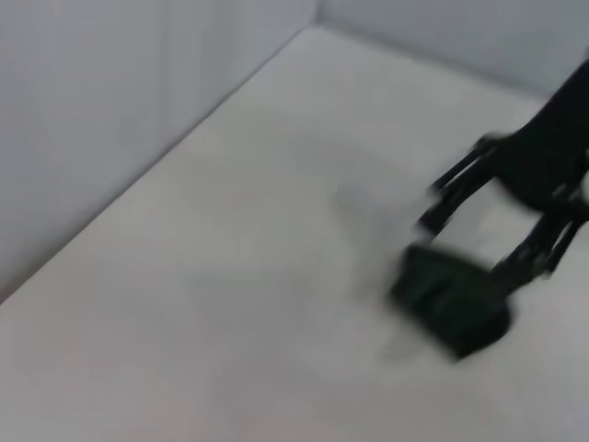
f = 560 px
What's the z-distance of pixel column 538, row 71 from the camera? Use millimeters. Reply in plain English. Pixel column 538, row 71 lies at roughly 721mm from the camera.
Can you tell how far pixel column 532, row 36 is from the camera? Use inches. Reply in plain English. Pixel column 532, row 36 sits 27.3in from the camera.
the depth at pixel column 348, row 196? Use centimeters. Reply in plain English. The range from the camera to pixel column 348, row 196 is 55.4cm.
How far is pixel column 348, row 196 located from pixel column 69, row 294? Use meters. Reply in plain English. The segment joining pixel column 348, row 196 and pixel column 69, row 294 has a length of 0.270m.
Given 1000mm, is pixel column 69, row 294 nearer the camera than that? yes
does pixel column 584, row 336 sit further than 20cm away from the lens yes
